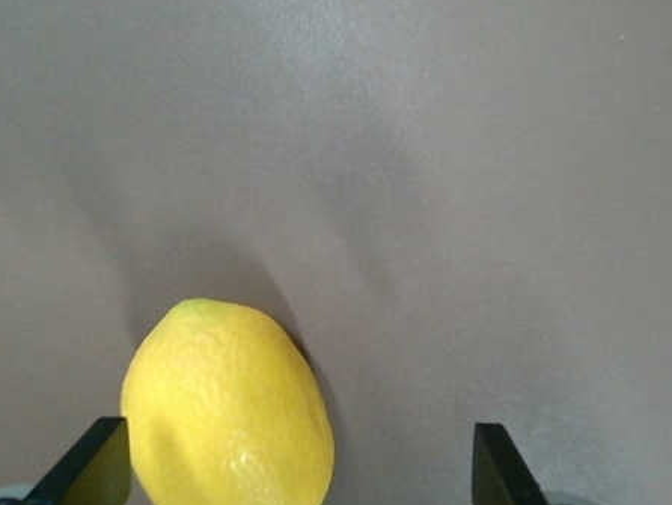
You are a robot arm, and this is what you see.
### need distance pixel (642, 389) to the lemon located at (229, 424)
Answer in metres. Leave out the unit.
0.153

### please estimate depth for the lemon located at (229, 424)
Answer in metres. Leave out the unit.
0.173

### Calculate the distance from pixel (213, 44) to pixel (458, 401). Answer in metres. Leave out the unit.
0.163

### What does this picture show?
It shows a lemon on a plain grey surface, with the dark tips of a gripper at the bottom edge.

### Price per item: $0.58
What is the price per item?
The price is $0.58 per item.

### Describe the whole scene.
A yellow lemon sits on a plain grey surface near the bottom left of the view. Two dark gripper fingers poke in from the bottom edge, one by the lemon's left side and the other off to the right. Soft shadows fall across the otherwise empty surface.

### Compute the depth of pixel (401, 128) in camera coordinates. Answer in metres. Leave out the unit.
0.214

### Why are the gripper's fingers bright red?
The gripper's fingers aren't red; they look black.

